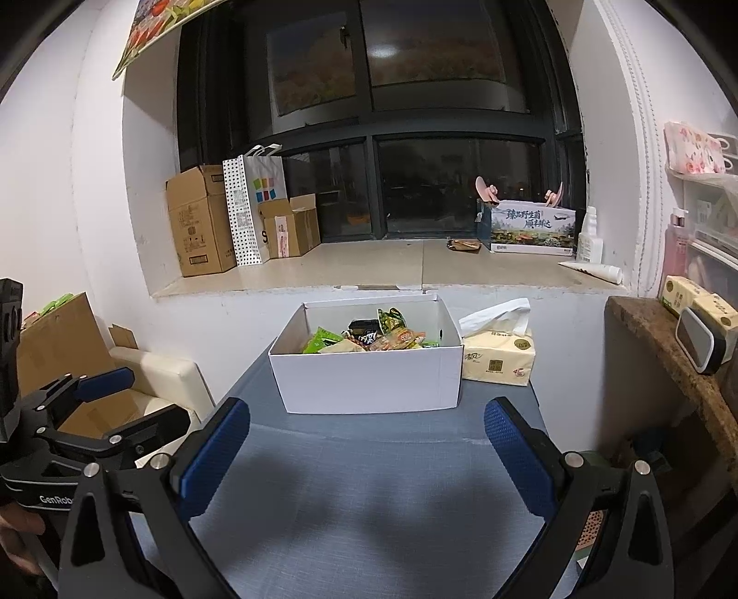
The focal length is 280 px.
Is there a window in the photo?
Yes, there is a dark-framed window.
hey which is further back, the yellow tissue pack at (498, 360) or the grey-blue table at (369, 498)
The yellow tissue pack.
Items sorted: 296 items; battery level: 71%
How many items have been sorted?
296 items have been sorted.
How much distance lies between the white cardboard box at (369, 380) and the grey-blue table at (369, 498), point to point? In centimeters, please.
17.1 cm.
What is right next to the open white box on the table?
A yellow pack of tissues is next to the open white box.
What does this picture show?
A gripper's jaws reach over a grey-blue table holding an open white box of packaged items and a pack of tissues, with a windowsill behind.
